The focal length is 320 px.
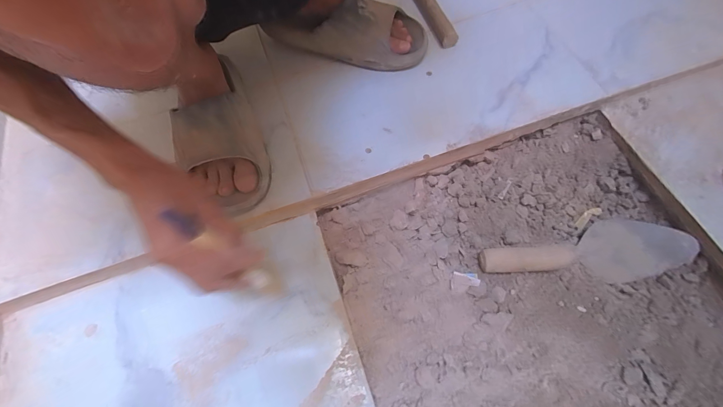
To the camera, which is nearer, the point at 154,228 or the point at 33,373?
the point at 154,228

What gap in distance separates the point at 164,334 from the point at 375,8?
1.907ft

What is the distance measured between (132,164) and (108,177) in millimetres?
24

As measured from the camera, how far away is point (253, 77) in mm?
565

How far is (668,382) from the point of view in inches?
15.43

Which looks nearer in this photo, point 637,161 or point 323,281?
point 323,281

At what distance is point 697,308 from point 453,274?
33.2 centimetres

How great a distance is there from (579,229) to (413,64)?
1.246 feet

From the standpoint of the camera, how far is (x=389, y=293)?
1.519ft

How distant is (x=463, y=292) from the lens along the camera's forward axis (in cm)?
44.4

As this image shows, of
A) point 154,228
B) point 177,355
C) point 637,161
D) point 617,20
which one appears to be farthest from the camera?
point 617,20

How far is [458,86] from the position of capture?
0.541 m

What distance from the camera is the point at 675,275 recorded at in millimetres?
452

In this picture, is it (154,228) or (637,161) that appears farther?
(637,161)

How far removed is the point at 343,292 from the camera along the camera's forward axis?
0.453 metres

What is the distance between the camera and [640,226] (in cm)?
43.9

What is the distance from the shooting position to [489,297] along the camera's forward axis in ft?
1.439

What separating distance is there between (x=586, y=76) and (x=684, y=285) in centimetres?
34.2

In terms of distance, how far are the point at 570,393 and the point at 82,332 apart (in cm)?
64.7

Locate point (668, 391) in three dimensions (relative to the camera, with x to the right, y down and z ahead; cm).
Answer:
(37.7, 23.1, 38.8)

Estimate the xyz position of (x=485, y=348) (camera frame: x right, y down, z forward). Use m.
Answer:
(0.163, 0.190, 0.415)

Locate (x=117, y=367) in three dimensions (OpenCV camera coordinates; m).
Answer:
(-0.318, 0.214, 0.411)

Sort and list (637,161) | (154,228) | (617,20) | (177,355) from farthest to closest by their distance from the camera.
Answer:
(617,20) > (637,161) > (177,355) > (154,228)
